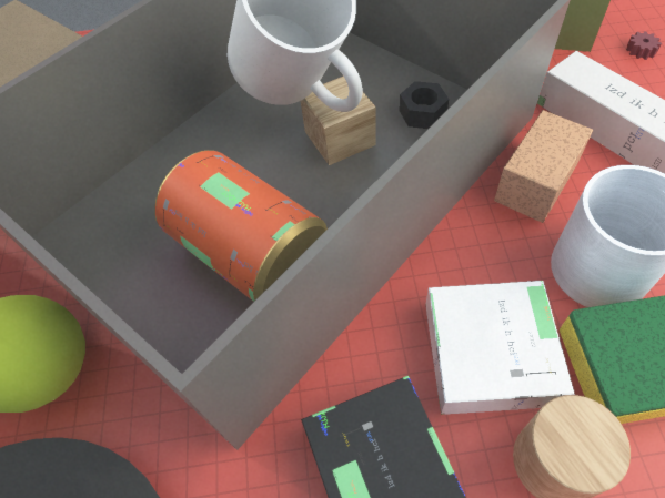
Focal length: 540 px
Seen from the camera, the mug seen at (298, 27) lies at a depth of 0.459 m.
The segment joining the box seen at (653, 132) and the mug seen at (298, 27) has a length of 0.303 m.
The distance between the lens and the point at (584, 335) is 0.347 m.
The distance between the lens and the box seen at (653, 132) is 0.426 m.
